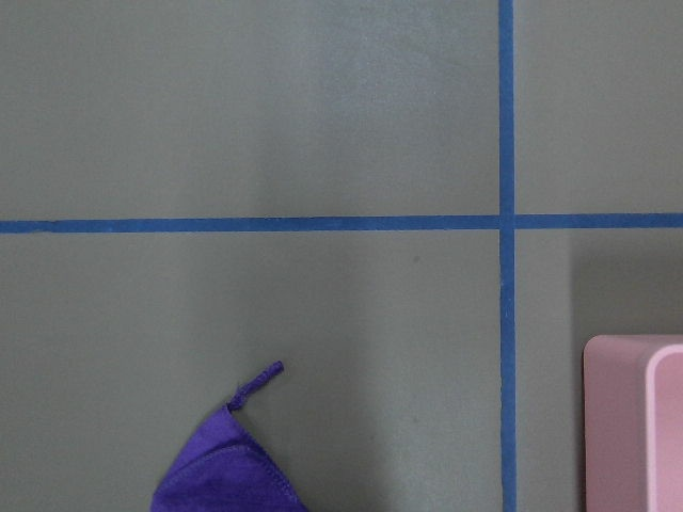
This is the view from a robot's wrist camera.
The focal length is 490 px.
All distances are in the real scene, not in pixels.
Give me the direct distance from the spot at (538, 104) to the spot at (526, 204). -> 0.071 m
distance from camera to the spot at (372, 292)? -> 0.351 m
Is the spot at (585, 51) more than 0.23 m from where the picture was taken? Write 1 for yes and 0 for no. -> 1
